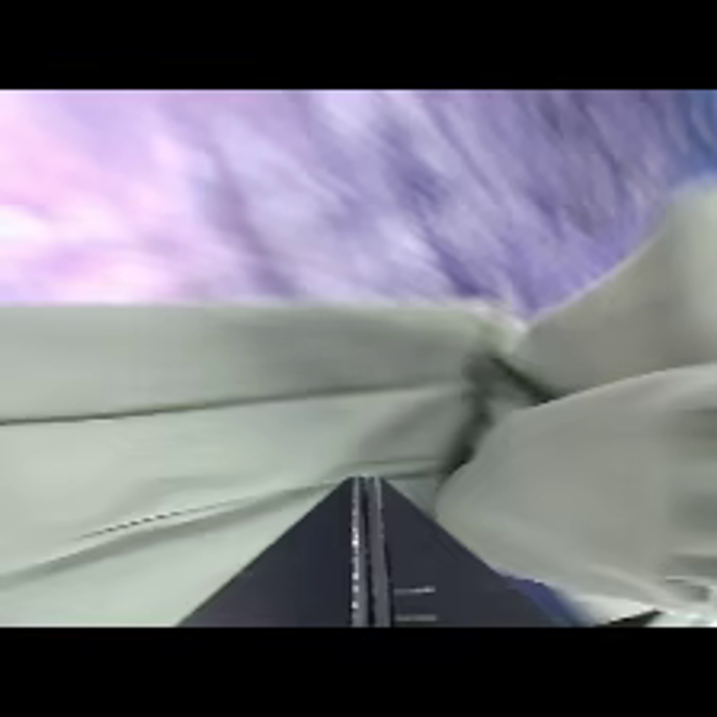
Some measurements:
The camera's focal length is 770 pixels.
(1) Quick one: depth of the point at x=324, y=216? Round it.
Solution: 0.40 meters or so.
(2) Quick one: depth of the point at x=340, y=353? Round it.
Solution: 0.39 meters or so.
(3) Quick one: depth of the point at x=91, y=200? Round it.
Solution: 0.32 meters or so.
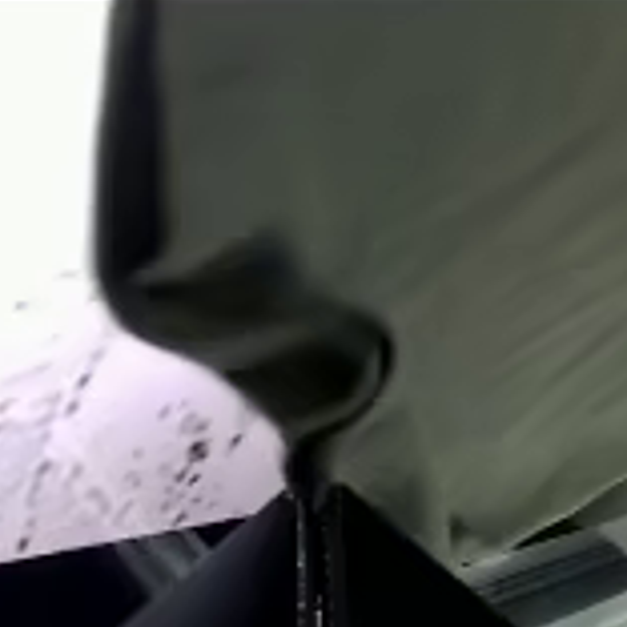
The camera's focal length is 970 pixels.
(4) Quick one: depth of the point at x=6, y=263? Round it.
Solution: 0.13 meters or so.
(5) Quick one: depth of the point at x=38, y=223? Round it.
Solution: 0.13 meters or so.
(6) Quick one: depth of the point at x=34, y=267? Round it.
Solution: 0.13 meters or so.
